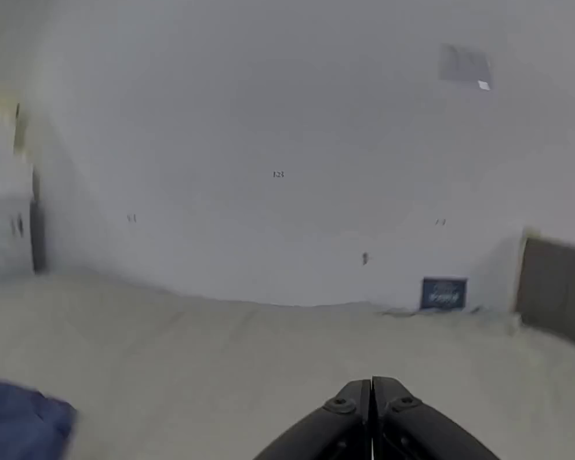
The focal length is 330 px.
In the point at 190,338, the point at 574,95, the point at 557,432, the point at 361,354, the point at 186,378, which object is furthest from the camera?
the point at 574,95

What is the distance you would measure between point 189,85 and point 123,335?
94.5 cm

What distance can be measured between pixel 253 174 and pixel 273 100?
0.285m

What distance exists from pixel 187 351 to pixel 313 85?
0.967 meters

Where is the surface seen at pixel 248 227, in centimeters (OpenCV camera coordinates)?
(-14.7, -0.8, 123.9)

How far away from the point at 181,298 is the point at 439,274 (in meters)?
0.960

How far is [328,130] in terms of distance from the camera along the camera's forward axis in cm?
115.4

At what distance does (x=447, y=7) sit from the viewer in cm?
102.1

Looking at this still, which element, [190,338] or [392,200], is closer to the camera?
[190,338]

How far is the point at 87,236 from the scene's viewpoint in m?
1.404

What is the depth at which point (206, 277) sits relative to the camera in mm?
1288

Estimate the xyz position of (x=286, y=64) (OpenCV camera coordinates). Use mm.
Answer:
(-34, -624, 1163)

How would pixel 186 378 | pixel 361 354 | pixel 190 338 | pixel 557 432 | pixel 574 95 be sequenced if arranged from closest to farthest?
pixel 557 432 → pixel 186 378 → pixel 361 354 → pixel 190 338 → pixel 574 95

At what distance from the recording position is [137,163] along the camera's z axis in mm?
1315

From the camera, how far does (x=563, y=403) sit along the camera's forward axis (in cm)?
40.5

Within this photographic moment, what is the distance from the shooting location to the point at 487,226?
1.066m

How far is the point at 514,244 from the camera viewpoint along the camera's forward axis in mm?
1047

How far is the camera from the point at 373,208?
114.7 centimetres

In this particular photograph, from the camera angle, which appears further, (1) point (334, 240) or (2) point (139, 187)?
(2) point (139, 187)

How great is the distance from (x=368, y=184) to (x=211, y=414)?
2.946ft

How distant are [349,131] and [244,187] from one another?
43.7cm

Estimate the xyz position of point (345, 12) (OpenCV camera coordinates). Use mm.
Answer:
(176, -852, 1102)

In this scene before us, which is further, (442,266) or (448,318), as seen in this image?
(442,266)
